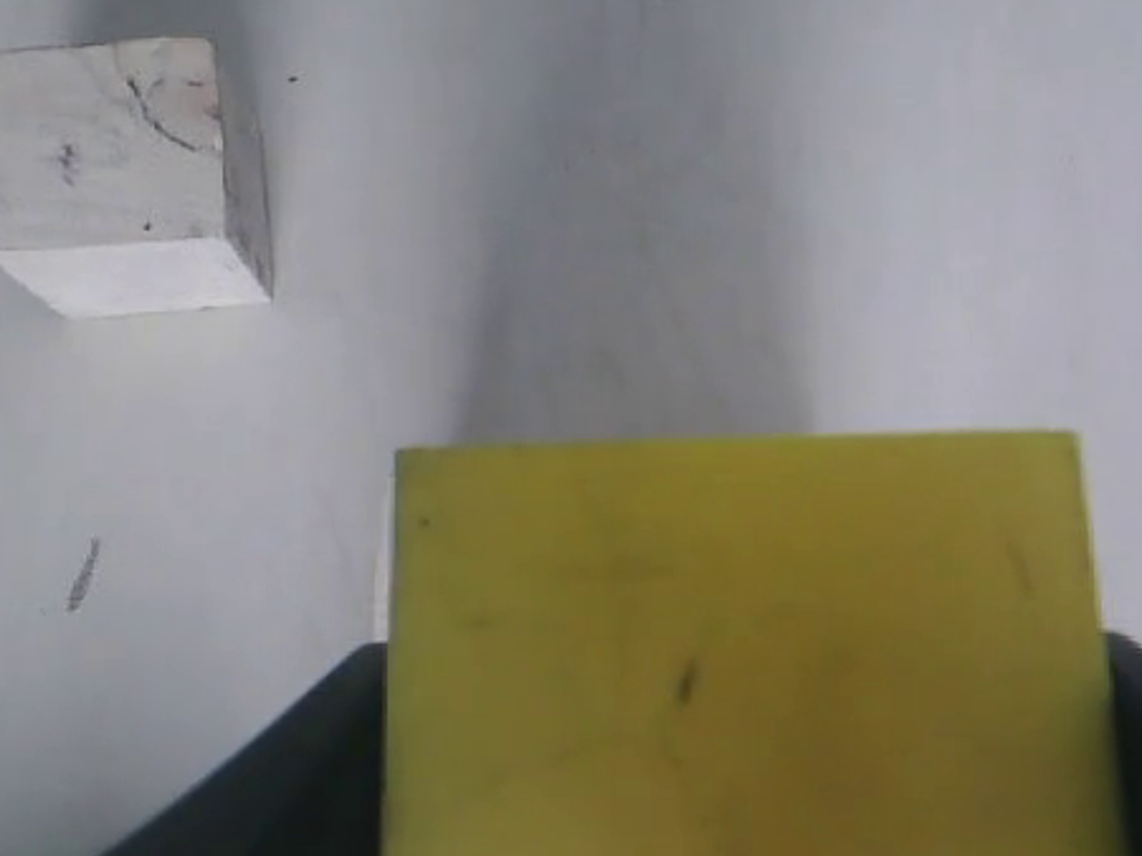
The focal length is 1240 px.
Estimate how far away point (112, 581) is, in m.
0.245
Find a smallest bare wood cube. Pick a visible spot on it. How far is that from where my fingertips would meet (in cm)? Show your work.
Where the fingertips would meet: at (744, 733), depth ≈ 12.0 cm
Smallest bare wood cube: at (120, 148), depth ≈ 22.8 cm
Forward = object depth − fingertip depth = 22.8 − 12.0 = 10.8 cm
Right of the fingertips ≈ -11.2 cm
Down from the fingertips ≈ -7.6 cm
Distance = √(forward² + right² + down²) = √(10.8² + (-11.2)² + (-7.6)²) = 17.3 cm
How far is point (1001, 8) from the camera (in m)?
0.308
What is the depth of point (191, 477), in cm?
25.3
